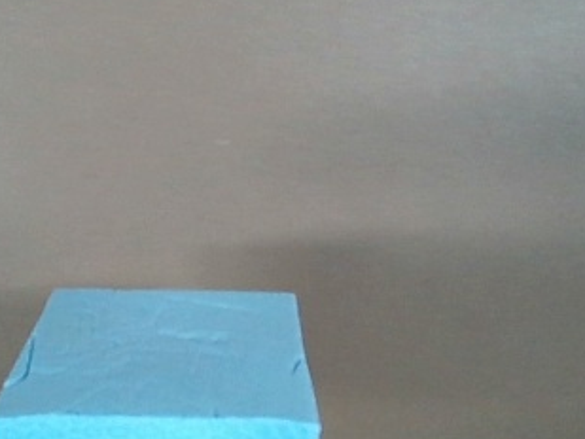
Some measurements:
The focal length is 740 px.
Camera distance of the surface at (131, 53), in cm? Number only. Answer: 26.5
The surface at (400, 292) or the surface at (124, 315): which one is nearer the camera? Answer: surface at (124, 315)
What depth does the camera see the surface at (106, 123) at, in cm? Number only. Answer: 26.5
What's the camera's distance to the surface at (525, 86), in cm? Number only. Answer: 29.1
Can you tell how far the surface at (584, 292) is from the camera, in cm? Number only. Answer: 30.0
How far does the surface at (459, 35) lie from the point of view of this shot, in cm? Number only. Answer: 28.5
Measure how far the surface at (124, 315) and the surface at (400, 292) are from each other. Answer in cm. Number only. Answer: 15.3
